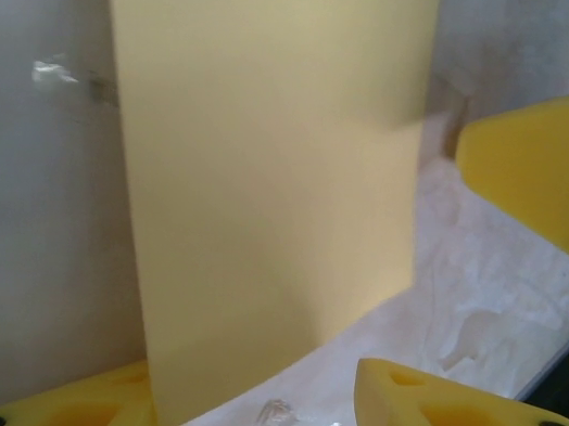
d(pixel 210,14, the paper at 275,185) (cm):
4
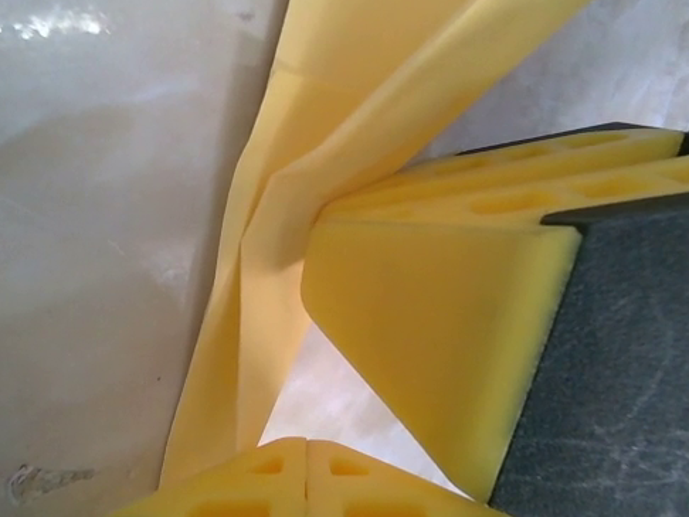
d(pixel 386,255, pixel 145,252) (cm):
3
